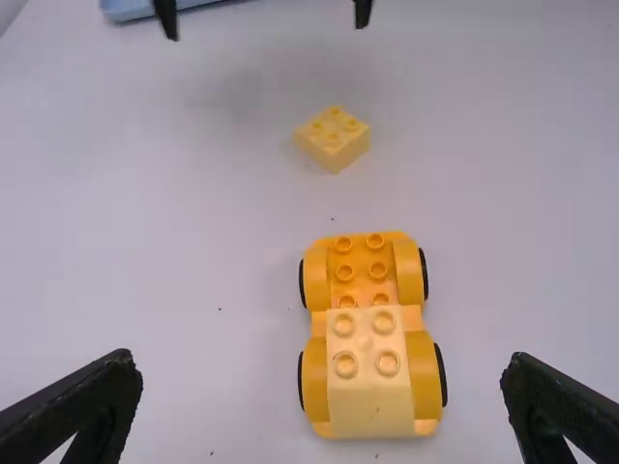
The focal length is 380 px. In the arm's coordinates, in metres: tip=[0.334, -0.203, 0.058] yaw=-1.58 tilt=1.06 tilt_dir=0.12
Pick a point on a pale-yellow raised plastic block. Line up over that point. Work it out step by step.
Pale-yellow raised plastic block: at (370, 398)
Going straight down, the gripper lands at: (356, 410)
Offset right in the image ~ 0.006 m
Offset up in the image ~ 0.004 m
Image right, in the arm's axes = (cos(yaw), sin(yaw)) = (cos(-1.58), sin(-1.58)) = (-0.009, -1.000)
Image up, in the arm's axes = (-sin(yaw), cos(yaw)) = (1.000, -0.009)
Move = offset right * image right + offset up * image up = 0.006 * (-0.009, -1.000) + 0.004 * (1.000, -0.009) = (0.004, -0.006) m
Goal = tip + move = (0.334, -0.203) + (0.004, -0.006) = (0.338, -0.209) m
Distance to move = sqrt(0.004**2 + (-0.006)**2) = 0.007 m
Lined up to begin with (within 0.02 m)? 0.007 < 0.02, so yes
